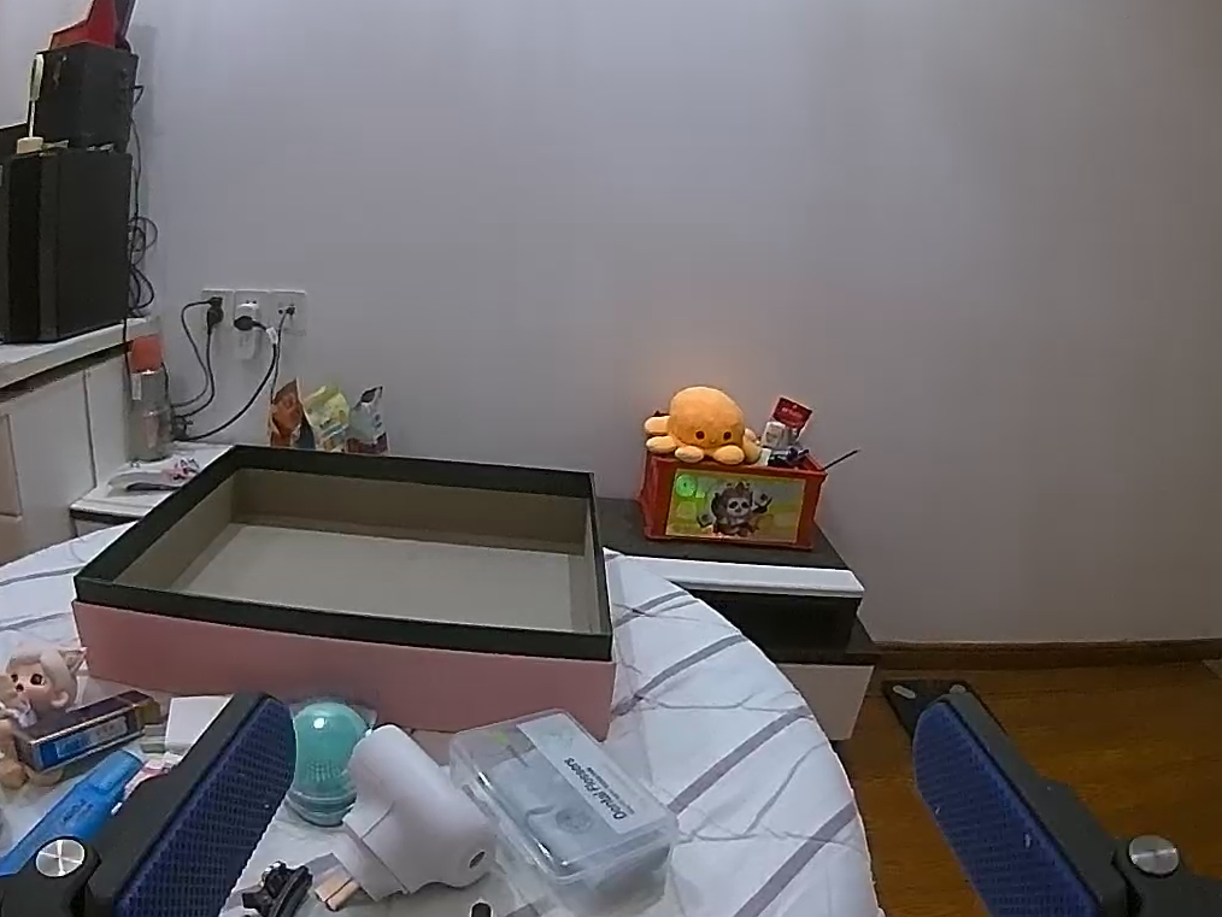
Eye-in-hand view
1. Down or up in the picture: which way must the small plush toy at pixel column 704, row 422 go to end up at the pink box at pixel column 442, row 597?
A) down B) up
A)
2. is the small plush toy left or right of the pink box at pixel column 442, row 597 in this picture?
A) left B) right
B)
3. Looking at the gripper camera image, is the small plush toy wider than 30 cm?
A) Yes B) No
B)
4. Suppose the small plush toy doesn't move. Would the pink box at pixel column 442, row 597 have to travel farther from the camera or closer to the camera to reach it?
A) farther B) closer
A)
